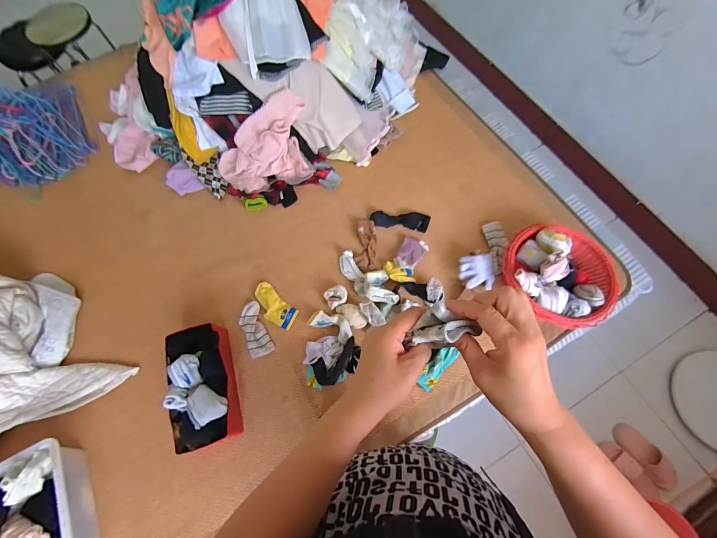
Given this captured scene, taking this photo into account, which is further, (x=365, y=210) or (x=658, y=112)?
(x=658, y=112)

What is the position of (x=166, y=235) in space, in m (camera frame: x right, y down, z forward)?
(-0.620, -0.108, 1.028)

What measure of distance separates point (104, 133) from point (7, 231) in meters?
0.44

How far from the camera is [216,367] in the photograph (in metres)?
0.79

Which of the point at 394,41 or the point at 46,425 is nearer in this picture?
the point at 46,425

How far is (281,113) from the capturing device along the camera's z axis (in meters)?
0.95

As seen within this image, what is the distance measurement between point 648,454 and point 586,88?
4.579 ft

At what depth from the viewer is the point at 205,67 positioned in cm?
90.4

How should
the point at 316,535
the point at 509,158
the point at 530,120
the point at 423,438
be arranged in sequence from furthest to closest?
the point at 530,120 → the point at 509,158 → the point at 423,438 → the point at 316,535

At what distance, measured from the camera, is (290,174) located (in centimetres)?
102.5

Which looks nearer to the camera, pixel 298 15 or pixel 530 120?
pixel 298 15

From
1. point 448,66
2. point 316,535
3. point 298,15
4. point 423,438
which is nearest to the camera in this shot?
point 316,535

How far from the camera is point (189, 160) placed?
3.468 feet

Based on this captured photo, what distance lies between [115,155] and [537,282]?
53.69 inches

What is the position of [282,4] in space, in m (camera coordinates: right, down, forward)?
(-0.208, -0.724, 0.871)

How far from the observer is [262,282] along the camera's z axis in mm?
943

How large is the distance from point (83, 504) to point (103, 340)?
15.25 inches

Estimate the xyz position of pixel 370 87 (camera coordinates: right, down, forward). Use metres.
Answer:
(0.042, -0.612, 1.078)

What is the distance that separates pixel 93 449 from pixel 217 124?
3.172 ft

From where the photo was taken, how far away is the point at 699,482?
107.1 centimetres

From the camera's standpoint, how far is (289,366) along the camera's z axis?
86.3 cm

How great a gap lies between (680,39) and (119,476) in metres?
2.06

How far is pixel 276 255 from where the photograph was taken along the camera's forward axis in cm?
99.5
